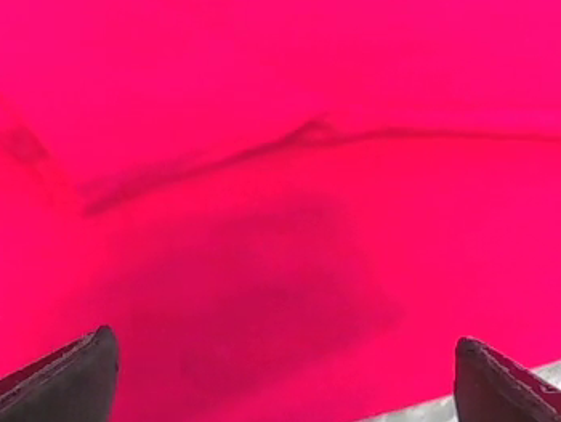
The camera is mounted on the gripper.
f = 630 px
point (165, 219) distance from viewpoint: 20.9 centimetres.
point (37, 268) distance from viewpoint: 19.2 centimetres.
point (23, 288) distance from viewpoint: 19.1 centimetres.
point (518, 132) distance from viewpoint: 27.7 centimetres.
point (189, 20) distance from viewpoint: 22.2 centimetres.
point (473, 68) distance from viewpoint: 27.0 centimetres.
